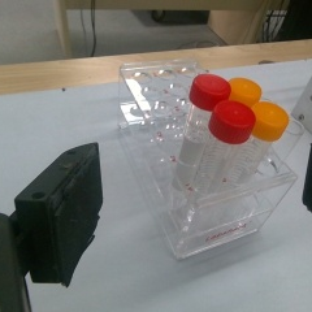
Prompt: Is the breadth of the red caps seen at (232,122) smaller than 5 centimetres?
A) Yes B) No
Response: A)

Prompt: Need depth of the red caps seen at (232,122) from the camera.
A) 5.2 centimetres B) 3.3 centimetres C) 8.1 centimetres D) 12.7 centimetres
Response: D)

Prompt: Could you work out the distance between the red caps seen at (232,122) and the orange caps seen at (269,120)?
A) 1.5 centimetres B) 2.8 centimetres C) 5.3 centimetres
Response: B)

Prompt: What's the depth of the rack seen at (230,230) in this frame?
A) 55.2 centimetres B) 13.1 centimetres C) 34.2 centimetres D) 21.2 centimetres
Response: D)

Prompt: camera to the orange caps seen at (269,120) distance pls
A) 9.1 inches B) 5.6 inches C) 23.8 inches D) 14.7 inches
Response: B)

